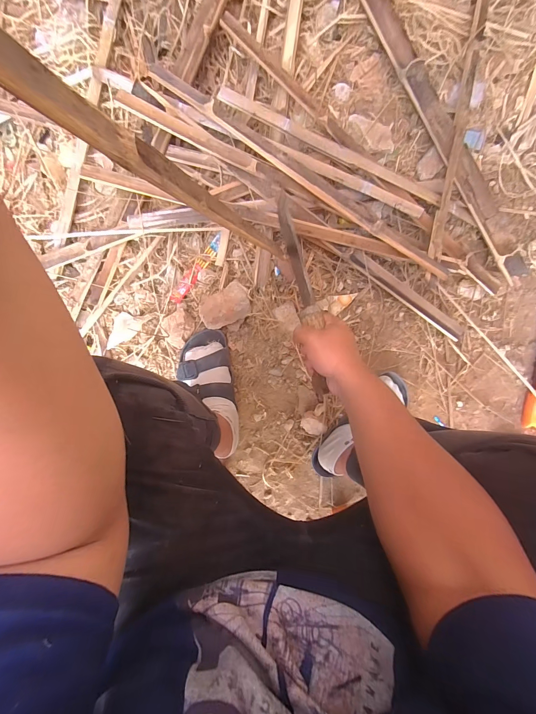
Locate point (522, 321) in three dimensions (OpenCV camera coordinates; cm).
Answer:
(59.4, -8.3, 73.2)

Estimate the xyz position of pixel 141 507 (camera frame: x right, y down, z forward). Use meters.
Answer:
(-0.111, 0.133, 0.276)

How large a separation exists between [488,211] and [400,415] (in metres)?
0.602

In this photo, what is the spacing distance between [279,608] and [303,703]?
57 mm

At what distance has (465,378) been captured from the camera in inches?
28.24

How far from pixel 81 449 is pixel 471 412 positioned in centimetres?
80.1

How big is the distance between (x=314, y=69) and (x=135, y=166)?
0.712 metres

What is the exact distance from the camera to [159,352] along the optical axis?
688mm

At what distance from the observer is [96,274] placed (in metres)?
0.646

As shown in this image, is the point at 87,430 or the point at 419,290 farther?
the point at 419,290

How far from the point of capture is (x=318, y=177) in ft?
2.002

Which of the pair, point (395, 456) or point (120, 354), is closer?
point (395, 456)

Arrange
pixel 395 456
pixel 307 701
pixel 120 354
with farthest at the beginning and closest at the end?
pixel 120 354 > pixel 395 456 > pixel 307 701

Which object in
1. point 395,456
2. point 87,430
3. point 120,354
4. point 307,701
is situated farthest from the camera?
point 120,354

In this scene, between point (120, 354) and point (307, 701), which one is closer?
point (307, 701)

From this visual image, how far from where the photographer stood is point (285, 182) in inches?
24.10

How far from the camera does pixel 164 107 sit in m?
0.588

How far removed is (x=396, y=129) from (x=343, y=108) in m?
0.127

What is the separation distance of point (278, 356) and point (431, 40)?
72.8 cm

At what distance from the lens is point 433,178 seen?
686 mm

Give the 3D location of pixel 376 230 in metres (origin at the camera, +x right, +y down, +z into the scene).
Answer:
(0.214, -0.250, 0.622)

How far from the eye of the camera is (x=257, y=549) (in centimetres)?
33.9

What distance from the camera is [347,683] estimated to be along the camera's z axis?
231 mm
